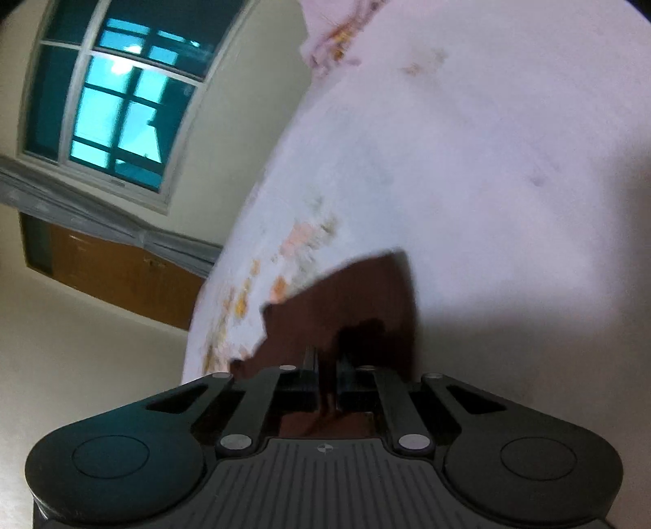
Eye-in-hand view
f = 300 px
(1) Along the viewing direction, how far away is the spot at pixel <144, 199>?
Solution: 5.6 ft
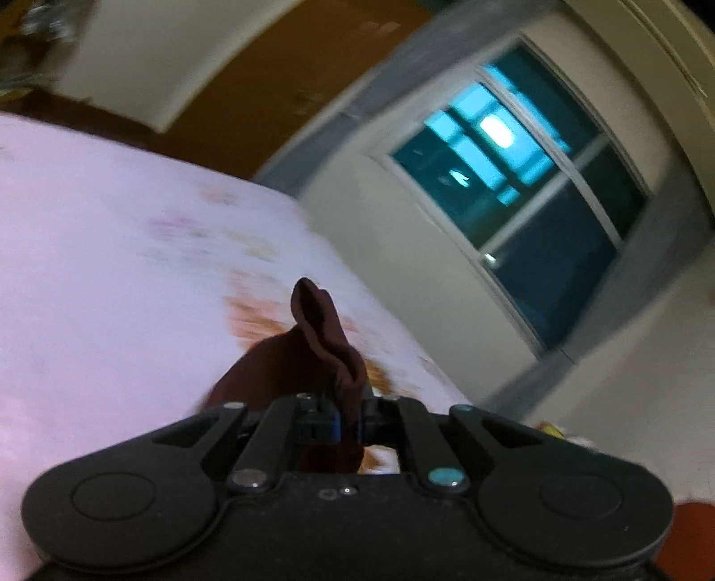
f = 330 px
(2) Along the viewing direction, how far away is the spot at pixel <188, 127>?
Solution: 5.8 ft
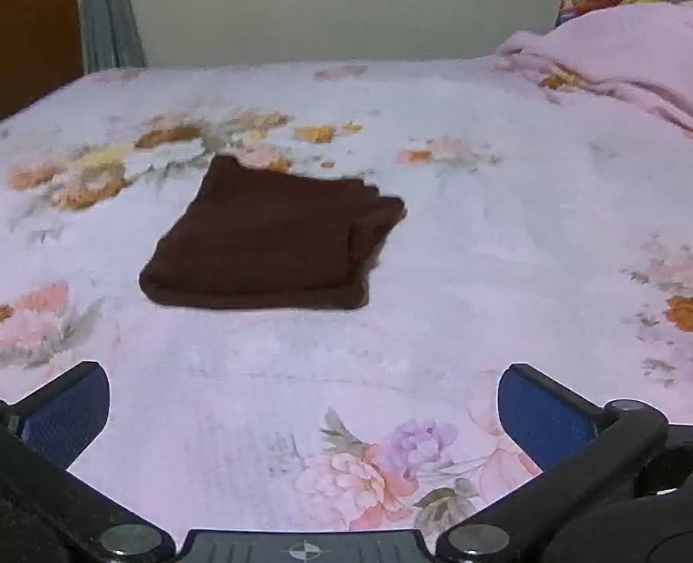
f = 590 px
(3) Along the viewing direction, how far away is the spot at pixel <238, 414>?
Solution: 1.4 ft
